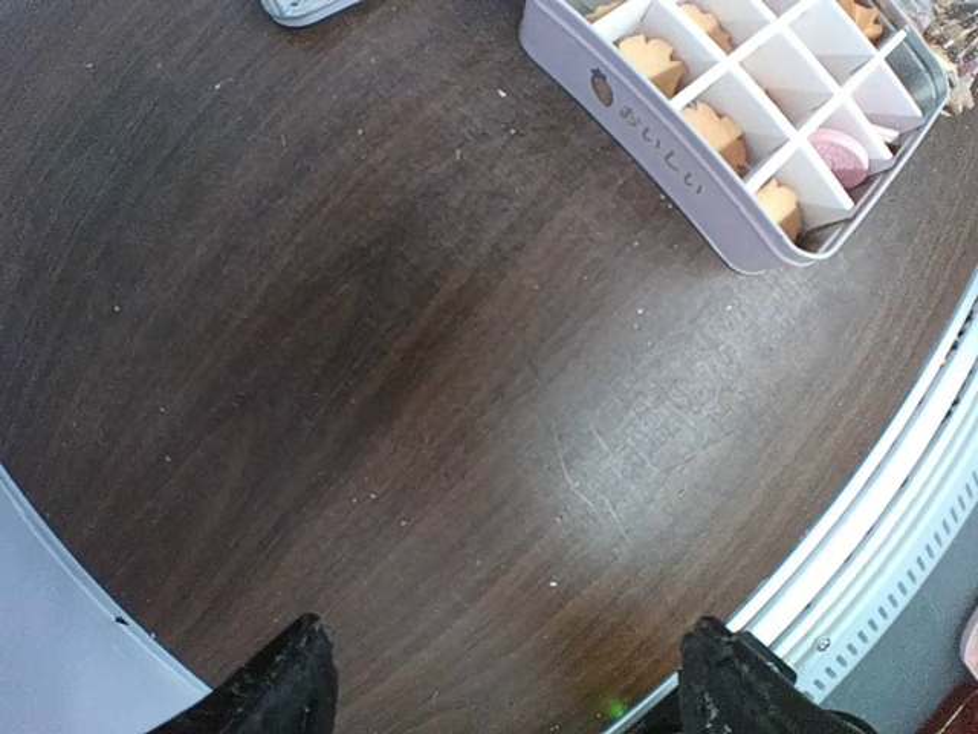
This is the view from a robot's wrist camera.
**Please estimate how far the golden cookie at pixel [650, 57] lies ahead of the gripper tips along its pointing axis. I need it in centimetres. No need to be exact.**
18cm

**How far does the arm still need to advance before the fingertips are even with the pink cookie at pixel [847, 159] in centimetres? No need to be exact.**
16cm

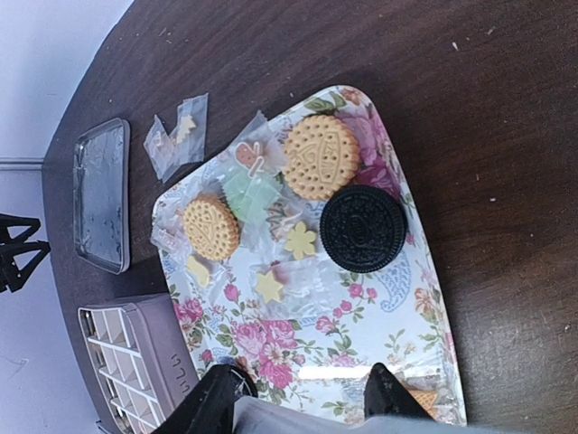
**Please estimate how far the floral tray at pixel [388, 318] lies ahead of the gripper tips along its pointing axis. I need it in centimetres. No need to be exact.**
6cm

**How far does the arm still need to advance before the fingertips are even with the golden cookie at pixel [321, 148] in centimetres? No need to be exact.**
10cm

